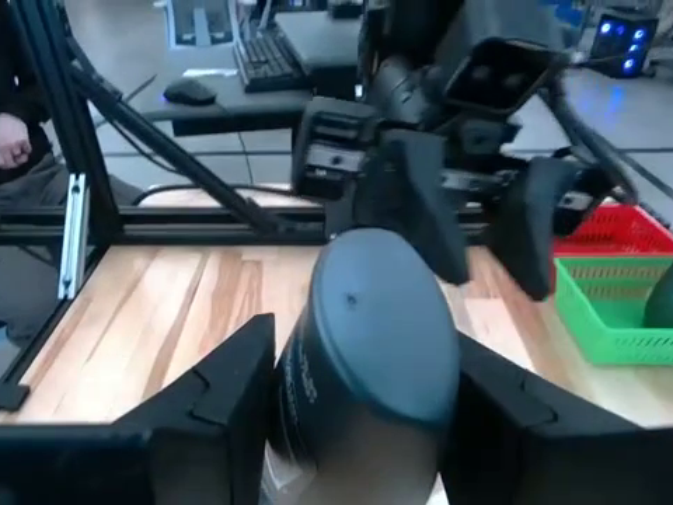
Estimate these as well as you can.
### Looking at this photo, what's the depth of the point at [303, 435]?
2.9 in

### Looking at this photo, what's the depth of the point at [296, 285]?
21.4 in

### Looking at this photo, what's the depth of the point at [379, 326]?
2.8 in

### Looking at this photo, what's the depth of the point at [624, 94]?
158.3 in

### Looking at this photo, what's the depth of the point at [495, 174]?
10.3 in

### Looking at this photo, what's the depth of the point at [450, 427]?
2.9 in

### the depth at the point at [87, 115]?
20.1 in

